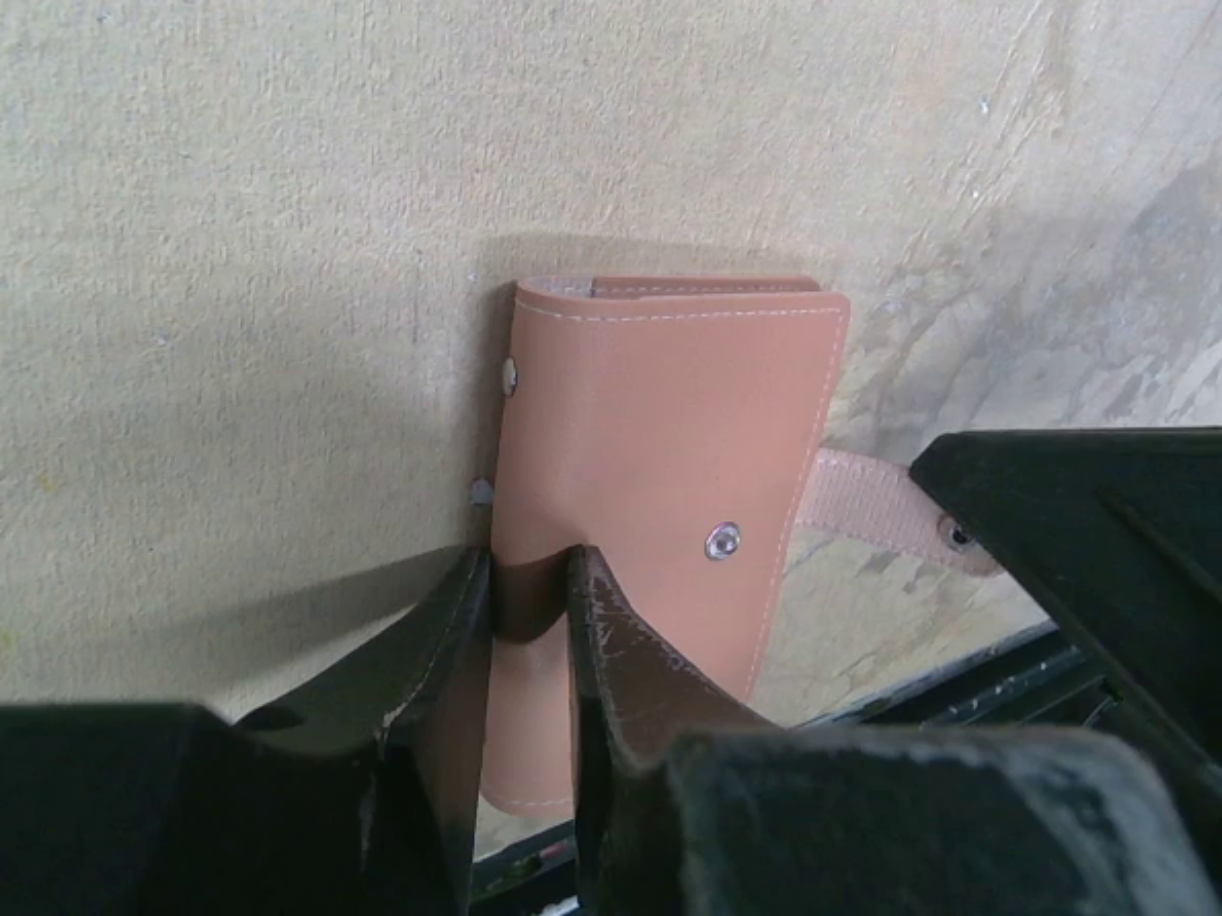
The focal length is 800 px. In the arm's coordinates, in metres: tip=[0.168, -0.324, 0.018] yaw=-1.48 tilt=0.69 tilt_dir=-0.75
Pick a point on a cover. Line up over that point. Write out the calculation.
Cover: pixel (668, 465)
Where the gripper would land: (530, 564)
Error right in the picture ≈ 0.025 m
Error up in the picture ≈ 0.018 m
Picture right, in the arm's axes = (cos(yaw), sin(yaw)) = (cos(-1.48), sin(-1.48)) = (0.091, -0.996)
Picture up, in the arm's axes = (-sin(yaw), cos(yaw)) = (0.996, 0.091)
Move = error right × picture right + error up × picture up = 0.025 × (0.091, -0.996) + 0.018 × (0.996, 0.091) = (0.020, -0.023) m
Target = tip + move = (0.168, -0.324) + (0.020, -0.023) = (0.188, -0.347) m
Distance to move = √(0.020² + (-0.023)²) = 0.030 m
Lined up already (within 0.02 m)? 0.030 ≥ 0.02, so no
